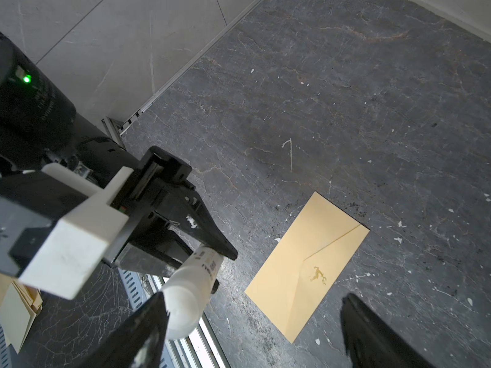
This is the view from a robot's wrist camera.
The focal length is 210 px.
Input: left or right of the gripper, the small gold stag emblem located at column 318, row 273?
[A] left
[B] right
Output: [B]
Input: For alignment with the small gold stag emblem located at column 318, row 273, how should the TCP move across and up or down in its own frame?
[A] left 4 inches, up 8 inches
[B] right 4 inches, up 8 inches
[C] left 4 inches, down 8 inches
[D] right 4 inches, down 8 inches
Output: [D]
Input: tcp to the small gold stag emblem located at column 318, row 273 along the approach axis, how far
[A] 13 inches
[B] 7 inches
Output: [B]
